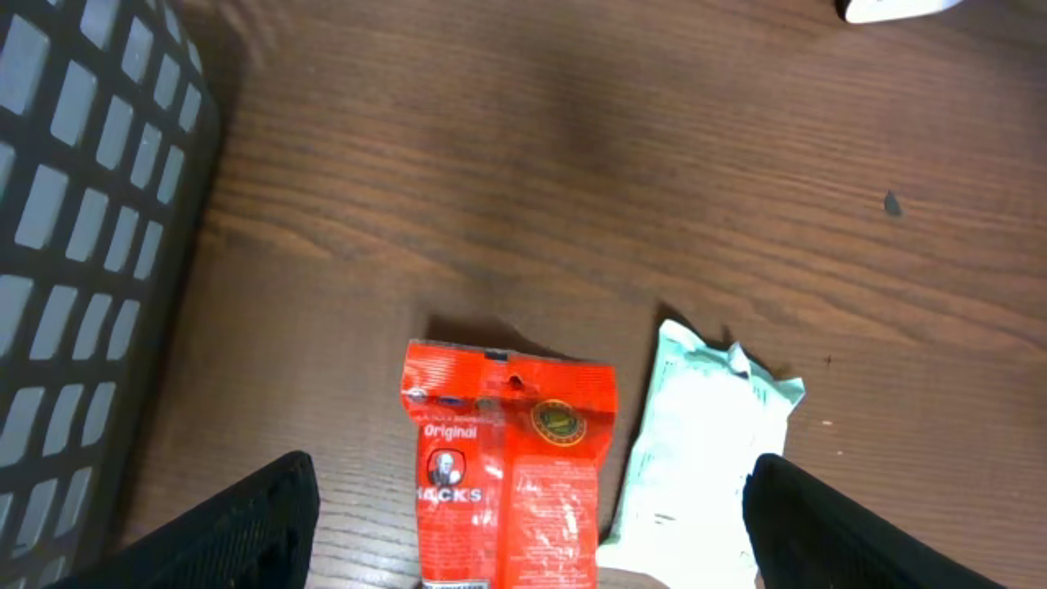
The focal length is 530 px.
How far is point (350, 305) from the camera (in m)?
0.290
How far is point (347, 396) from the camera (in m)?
0.283
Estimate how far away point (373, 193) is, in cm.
30.0
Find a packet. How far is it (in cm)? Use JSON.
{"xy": [511, 411], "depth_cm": 26.1}
